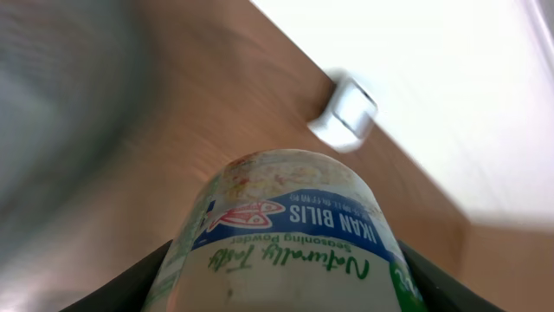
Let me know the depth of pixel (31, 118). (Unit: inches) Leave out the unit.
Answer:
13.1
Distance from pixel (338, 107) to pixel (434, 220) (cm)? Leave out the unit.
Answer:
60.8
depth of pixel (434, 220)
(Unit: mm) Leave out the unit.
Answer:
920
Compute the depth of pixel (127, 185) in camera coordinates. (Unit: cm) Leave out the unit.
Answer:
39.6
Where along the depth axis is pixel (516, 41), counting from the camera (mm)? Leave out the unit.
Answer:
406
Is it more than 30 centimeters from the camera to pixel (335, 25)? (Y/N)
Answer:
Y.
